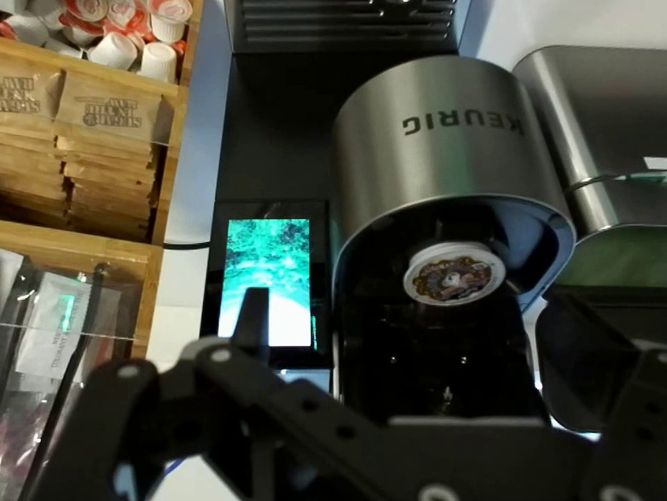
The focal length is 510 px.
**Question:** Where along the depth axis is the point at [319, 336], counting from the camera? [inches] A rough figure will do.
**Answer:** 12 in.

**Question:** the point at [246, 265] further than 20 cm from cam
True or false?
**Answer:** True.

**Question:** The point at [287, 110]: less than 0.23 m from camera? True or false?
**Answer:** False.

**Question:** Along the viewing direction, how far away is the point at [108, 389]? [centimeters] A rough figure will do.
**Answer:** 10 cm.

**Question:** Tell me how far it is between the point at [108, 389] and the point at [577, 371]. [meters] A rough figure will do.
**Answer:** 0.12 m.

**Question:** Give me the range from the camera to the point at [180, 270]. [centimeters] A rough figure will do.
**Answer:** 50 cm.

